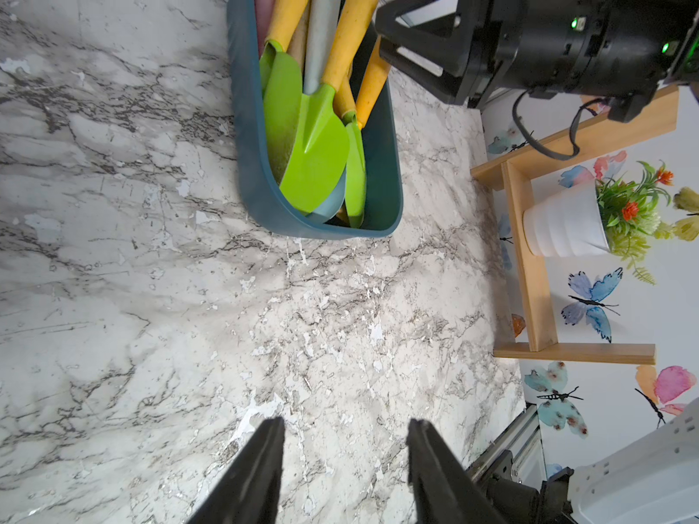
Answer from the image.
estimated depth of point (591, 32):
18.7 centimetres
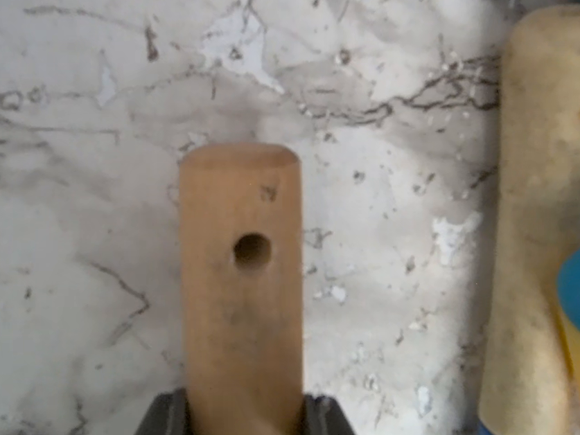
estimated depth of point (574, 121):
10.2 centimetres
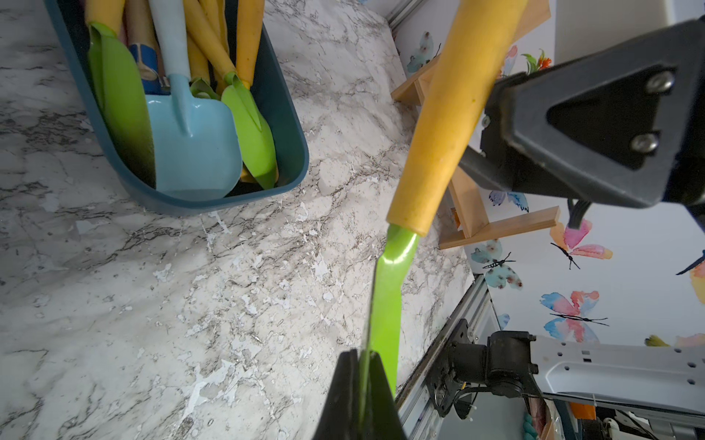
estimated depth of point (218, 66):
24.0 centimetres
